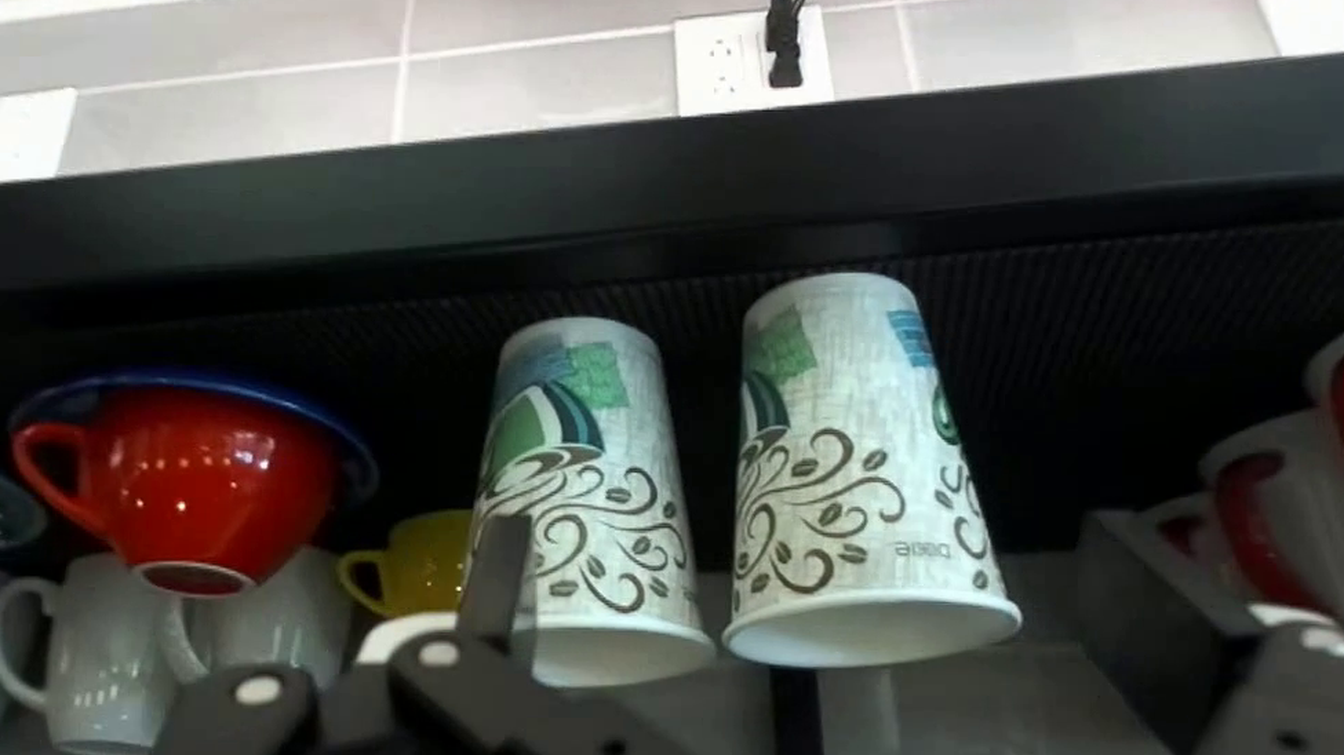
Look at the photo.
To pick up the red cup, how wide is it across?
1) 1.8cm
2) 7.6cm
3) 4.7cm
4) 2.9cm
2

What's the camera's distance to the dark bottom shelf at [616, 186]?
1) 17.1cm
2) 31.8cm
2

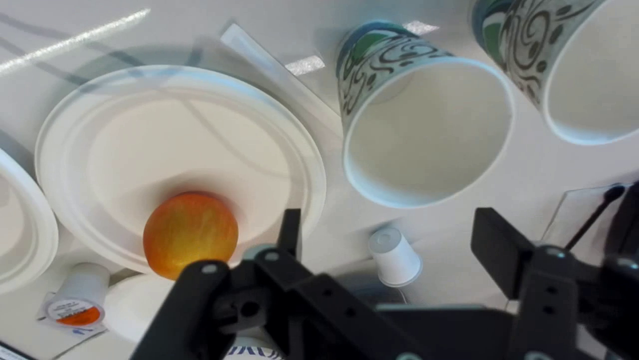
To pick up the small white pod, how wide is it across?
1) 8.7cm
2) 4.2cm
2

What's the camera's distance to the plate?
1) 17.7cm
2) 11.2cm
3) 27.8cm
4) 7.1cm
3

